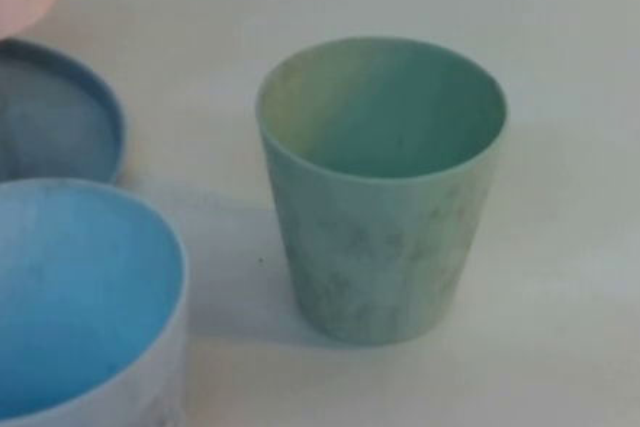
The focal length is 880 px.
**Depth of the cup at (380, 128) from the viewer?
A: 32.3 cm
B: 45.6 cm**
A

**So how long's the cup at (380, 128)?
A: 19.0 cm
B: 6.0 cm
C: 10.6 cm**
C

**need width of the cup at (380, 128)
A: 10.2 cm
B: 7.0 cm**
B

